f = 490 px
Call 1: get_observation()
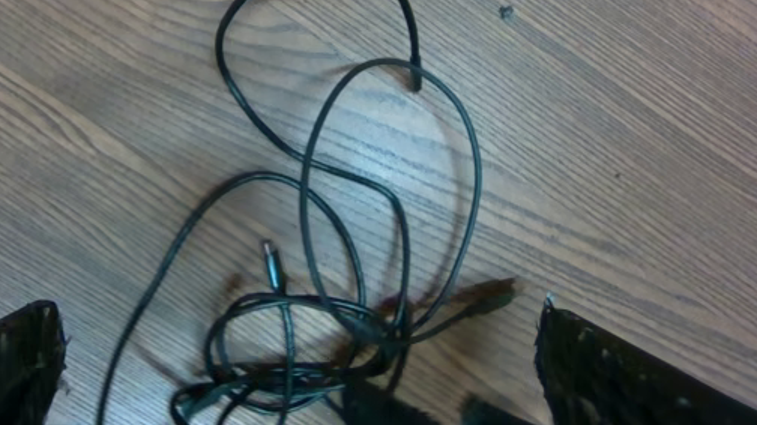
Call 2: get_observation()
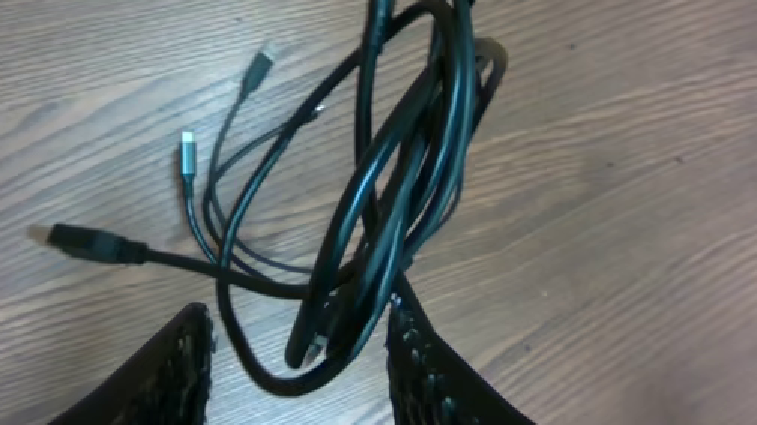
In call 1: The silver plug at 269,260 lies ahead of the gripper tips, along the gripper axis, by 0.179 meters.
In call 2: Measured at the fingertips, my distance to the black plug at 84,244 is 0.282 meters.
